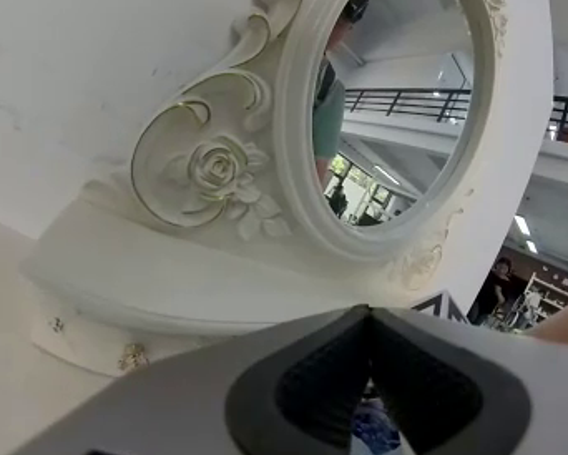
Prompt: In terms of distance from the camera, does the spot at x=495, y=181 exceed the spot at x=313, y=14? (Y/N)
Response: Y

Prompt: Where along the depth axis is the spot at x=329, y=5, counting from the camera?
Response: 23.0 centimetres from the camera.

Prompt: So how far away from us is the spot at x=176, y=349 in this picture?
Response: Close to 21.7 centimetres.

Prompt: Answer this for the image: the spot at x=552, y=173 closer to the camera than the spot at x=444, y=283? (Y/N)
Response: N

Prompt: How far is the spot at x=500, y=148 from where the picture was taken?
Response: I'd say 53.6 centimetres.

